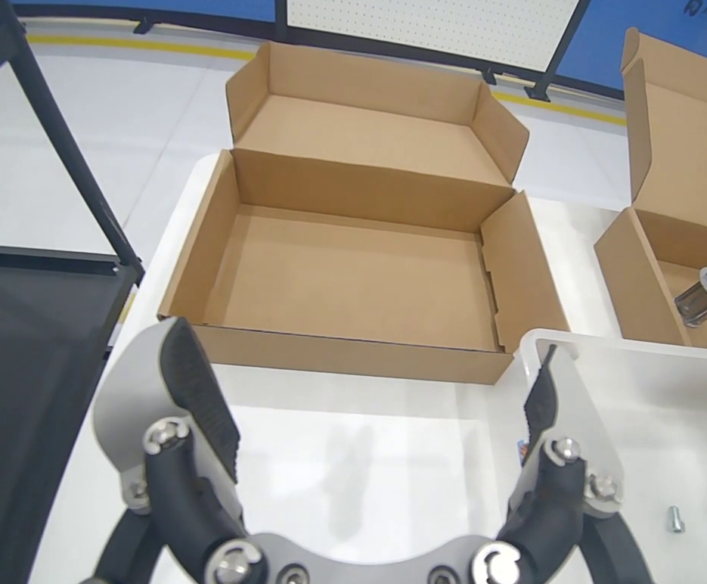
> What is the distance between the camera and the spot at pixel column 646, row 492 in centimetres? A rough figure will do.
29 cm
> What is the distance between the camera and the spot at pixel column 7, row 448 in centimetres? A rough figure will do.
39 cm
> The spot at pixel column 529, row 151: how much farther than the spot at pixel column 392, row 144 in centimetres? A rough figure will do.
118 cm
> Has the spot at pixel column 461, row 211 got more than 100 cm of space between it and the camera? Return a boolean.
false
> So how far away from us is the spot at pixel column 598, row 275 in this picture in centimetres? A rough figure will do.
44 cm
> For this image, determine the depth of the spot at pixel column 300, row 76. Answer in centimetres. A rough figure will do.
52 cm
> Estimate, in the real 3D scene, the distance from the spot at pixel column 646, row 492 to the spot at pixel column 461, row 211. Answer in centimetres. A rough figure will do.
33 cm
